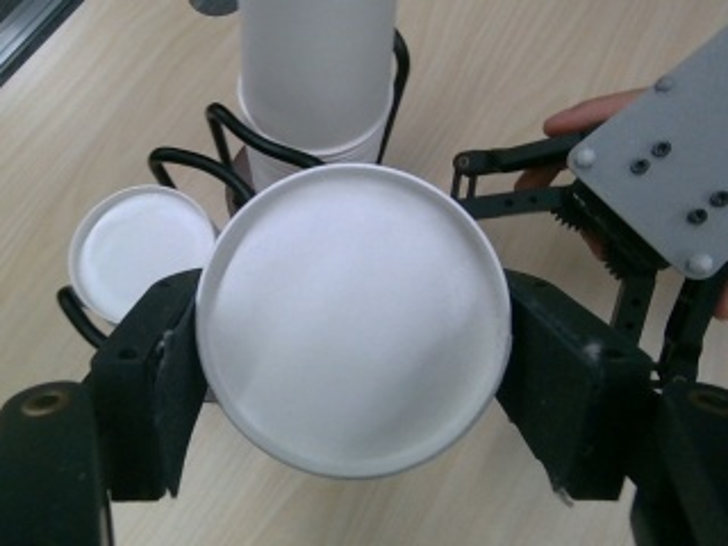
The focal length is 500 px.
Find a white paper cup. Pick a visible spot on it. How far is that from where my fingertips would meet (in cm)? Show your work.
Where the fingertips would meet: pixel (342, 306), depth ≈ 11.4 cm
White paper cup: pixel (144, 237), depth ≈ 18.4 cm
Forward = object depth − fingertip depth = 18.4 − 11.4 = 7.0 cm
Right of the fingertips ≈ -6.8 cm
Down from the fingertips ≈ -2.1 cm
Total distance = √(forward² + right² + down²) = √(7.0² + (-6.8)² + (-2.1)²) = 10.0 cm
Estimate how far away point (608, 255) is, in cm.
20.7
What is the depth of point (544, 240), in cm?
33.2
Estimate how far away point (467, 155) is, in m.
0.230
